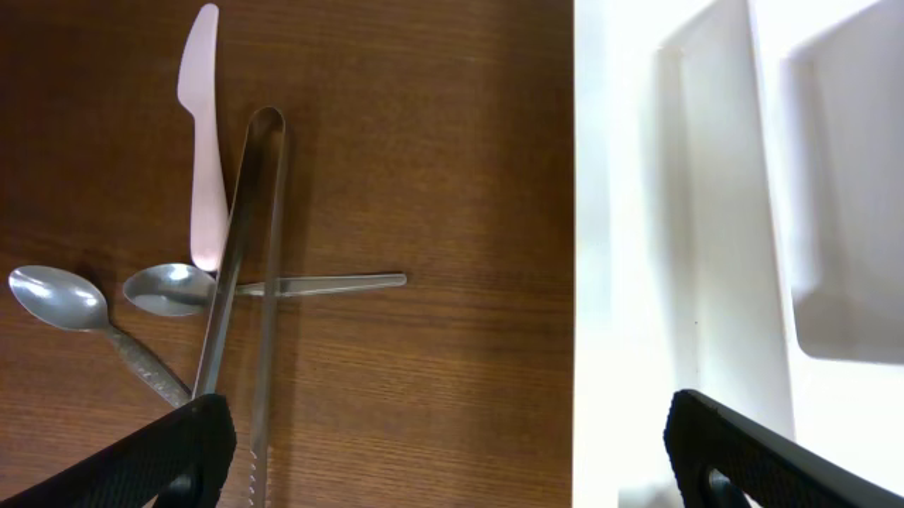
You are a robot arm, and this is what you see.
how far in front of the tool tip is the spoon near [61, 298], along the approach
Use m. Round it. Still 0.12 metres.
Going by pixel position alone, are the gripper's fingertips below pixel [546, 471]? No.
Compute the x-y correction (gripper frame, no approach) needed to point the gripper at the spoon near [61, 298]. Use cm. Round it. Go 19 centimetres left and 5 centimetres down.
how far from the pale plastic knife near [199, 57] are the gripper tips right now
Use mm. 287 millimetres, roughly.
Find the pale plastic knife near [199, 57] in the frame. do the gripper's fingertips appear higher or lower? The gripper's fingertips are lower in the frame.
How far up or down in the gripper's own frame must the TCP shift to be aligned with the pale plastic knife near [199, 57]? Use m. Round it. It's 0.06 metres up in the gripper's frame.
